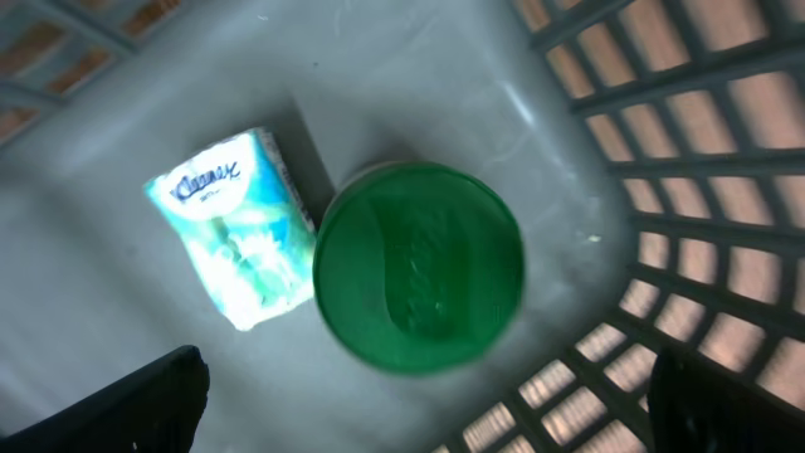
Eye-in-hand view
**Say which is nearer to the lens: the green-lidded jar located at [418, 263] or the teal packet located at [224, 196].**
the green-lidded jar

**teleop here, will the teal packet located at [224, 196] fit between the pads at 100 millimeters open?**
yes

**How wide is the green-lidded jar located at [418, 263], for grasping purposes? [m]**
0.062 meters

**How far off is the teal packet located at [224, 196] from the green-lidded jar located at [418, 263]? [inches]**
3.6 inches

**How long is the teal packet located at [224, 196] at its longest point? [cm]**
7.5 centimeters

